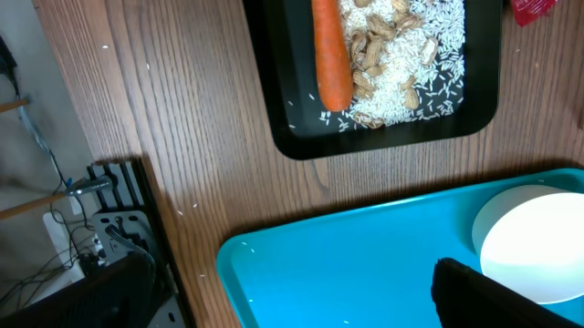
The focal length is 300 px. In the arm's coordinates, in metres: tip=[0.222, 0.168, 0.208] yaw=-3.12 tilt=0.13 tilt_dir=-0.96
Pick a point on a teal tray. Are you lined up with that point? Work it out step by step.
Teal tray: at (333, 270)
Spot straight below the gripper: (308, 125)
Offset right in the picture ≈ 0.034 m
Offset up in the picture ≈ -0.174 m
Picture right, in the arm's axes = (cos(yaw), sin(yaw)) = (cos(-3.12), sin(-3.12)) = (-1.000, -0.022)
Picture up, in the arm's axes = (-sin(yaw), cos(yaw)) = (0.022, -1.000)
Move = offset right × picture right + offset up × picture up = 0.034 × (-1.000, -0.022) + (-0.174) × (0.022, -1.000) = (-0.038, 0.173) m
Goal = tip + move = (0.222, 0.168) + (-0.038, 0.173) = (0.184, 0.341) m
Length of the move = √((-0.038)² + 0.173²) = 0.177 m
Lined up (within 0.02 m)? 0.177 ≥ 0.02, so no
